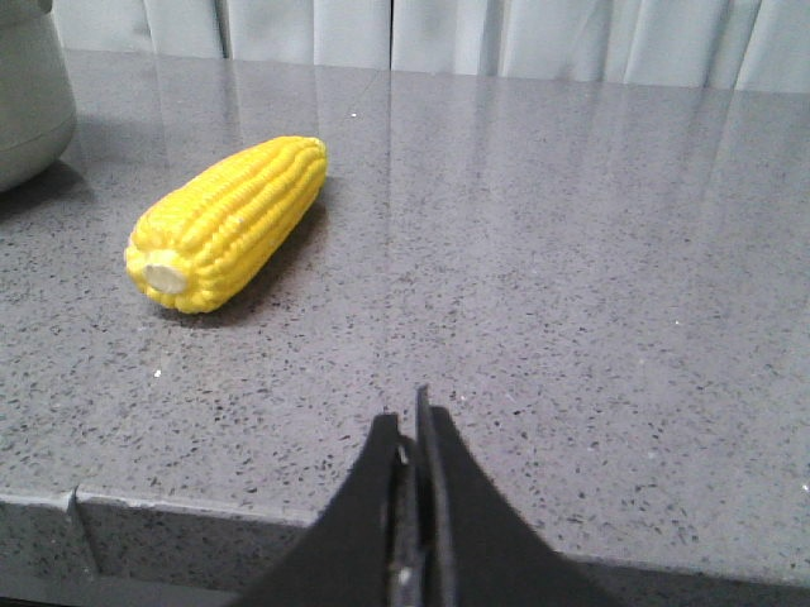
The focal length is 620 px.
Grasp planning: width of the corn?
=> About 5.0 cm, judging by the image.
